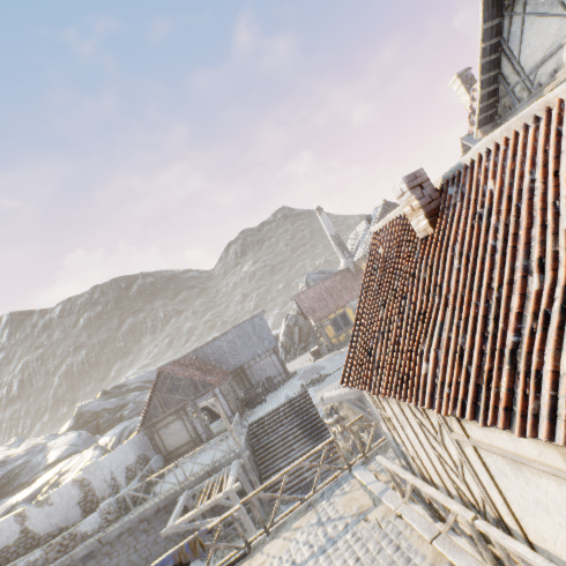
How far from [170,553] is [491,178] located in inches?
459

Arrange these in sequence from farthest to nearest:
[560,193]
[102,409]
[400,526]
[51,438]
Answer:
[102,409], [51,438], [400,526], [560,193]

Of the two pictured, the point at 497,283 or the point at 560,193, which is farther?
the point at 497,283

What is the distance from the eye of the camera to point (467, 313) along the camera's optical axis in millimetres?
5154

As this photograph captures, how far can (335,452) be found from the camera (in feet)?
66.6

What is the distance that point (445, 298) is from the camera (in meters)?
5.78

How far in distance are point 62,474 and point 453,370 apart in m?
29.6

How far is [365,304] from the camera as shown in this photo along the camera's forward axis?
9.15 metres

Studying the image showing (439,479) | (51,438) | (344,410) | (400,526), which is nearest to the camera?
(439,479)

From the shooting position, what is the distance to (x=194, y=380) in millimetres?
25876

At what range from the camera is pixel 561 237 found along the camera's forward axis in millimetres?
3937

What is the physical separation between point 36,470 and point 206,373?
1658 centimetres

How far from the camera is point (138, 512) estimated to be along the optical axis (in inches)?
773

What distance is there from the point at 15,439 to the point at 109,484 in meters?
22.1

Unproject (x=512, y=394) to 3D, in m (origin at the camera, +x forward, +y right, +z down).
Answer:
(4.02, 2.56, 1.24)

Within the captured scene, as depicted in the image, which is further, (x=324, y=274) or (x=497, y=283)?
(x=324, y=274)

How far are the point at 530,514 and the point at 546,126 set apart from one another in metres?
5.01

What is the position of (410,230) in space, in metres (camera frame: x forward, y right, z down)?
(7.79, 2.78, -1.14)

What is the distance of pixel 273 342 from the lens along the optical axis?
31.1 metres

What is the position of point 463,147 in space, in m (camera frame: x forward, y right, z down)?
(28.10, 14.38, -10.77)

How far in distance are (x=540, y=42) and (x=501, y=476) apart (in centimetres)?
1067

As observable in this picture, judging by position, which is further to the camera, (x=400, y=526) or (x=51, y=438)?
(x=51, y=438)

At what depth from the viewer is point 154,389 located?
2555 centimetres
